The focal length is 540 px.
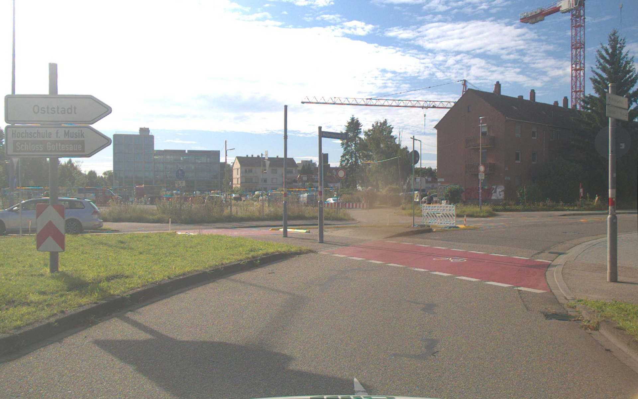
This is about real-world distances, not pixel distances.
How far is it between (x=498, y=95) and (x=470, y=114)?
5.59m

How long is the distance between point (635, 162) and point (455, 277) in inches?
2261

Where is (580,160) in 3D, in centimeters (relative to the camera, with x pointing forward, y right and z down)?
(6159, 2936, -396)

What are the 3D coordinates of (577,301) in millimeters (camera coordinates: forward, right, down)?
(7976, 3769, 1495)

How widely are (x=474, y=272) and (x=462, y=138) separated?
178ft

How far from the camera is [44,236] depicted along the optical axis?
8.95 meters

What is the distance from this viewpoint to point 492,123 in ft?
196

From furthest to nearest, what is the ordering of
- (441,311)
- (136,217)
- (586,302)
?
1. (136,217)
2. (586,302)
3. (441,311)

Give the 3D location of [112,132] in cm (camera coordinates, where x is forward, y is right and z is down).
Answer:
(882, -348, -99)

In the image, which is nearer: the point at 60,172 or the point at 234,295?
the point at 234,295

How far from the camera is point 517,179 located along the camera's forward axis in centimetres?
6043

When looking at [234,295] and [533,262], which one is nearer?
[234,295]

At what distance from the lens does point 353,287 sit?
9.08 m

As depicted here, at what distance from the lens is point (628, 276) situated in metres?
10.5

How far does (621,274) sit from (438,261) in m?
3.82

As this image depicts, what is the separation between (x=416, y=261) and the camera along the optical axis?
41.2ft

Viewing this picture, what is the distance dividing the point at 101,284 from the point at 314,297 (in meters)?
3.13

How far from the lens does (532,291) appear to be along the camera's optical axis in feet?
29.4

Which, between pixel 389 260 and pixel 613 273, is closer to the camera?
pixel 613 273

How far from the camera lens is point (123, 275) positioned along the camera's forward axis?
8947mm

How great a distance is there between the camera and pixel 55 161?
9.13 metres

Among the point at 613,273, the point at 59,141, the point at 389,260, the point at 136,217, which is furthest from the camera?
the point at 136,217

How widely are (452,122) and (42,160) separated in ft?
193
